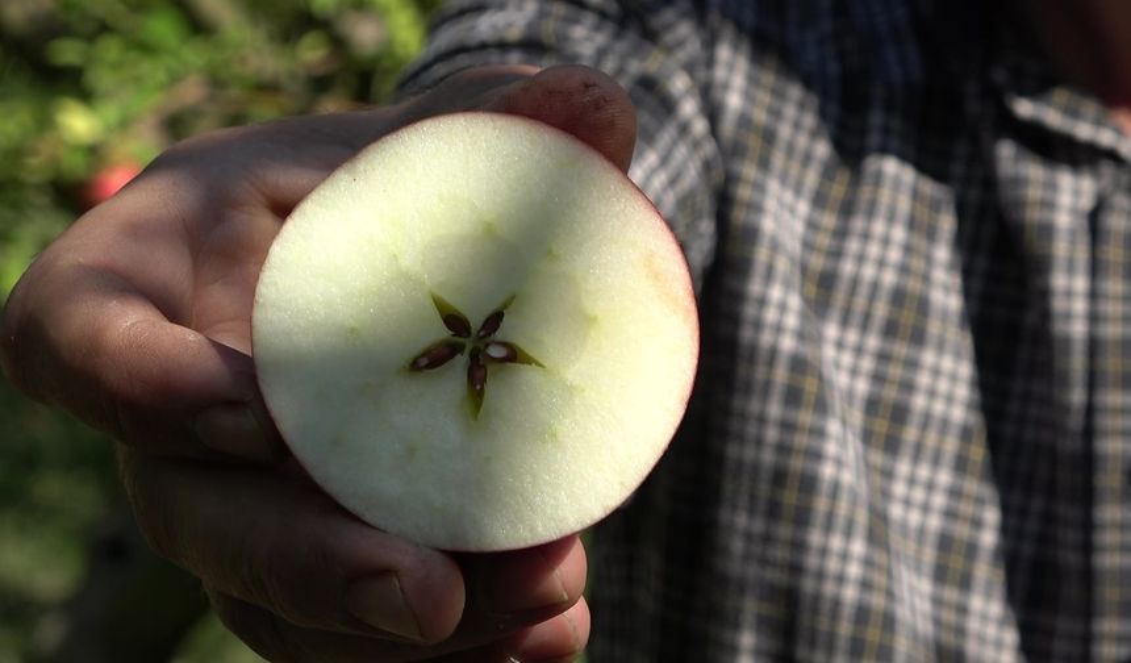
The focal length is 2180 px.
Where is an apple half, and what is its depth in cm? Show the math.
Pixel: (478, 334)
Endpoints: (261, 275), (687, 390)
Size in the image = √((687 - 261)² + (390 - 275)²) = 441 px
Actual size ≈ 7.2 cm
Depth = focal length × actual size / size in the image = 2180 × 7.2 / 441 = 35.6 cm
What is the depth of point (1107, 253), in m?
0.48
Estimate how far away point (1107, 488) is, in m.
0.47
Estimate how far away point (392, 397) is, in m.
0.35
